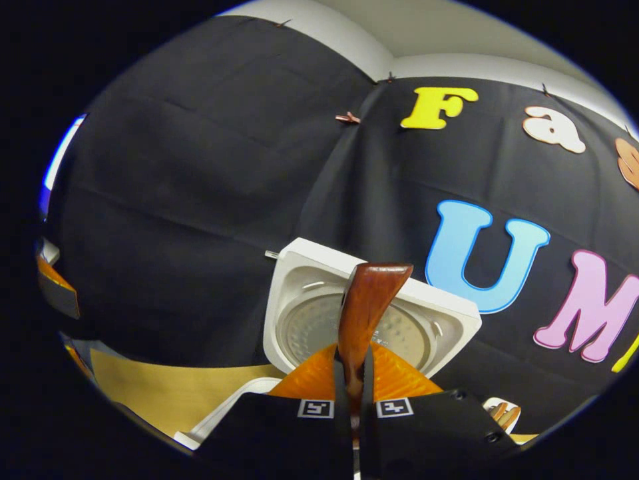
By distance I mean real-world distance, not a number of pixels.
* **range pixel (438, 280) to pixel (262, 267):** 61.2 centimeters
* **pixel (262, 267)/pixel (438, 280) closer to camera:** pixel (438, 280)
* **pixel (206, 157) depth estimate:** 69.5 centimeters
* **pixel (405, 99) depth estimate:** 65.9 centimeters
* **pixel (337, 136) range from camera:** 81.7 centimeters
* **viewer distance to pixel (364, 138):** 75.9 centimeters
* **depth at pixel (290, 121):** 71.8 centimeters
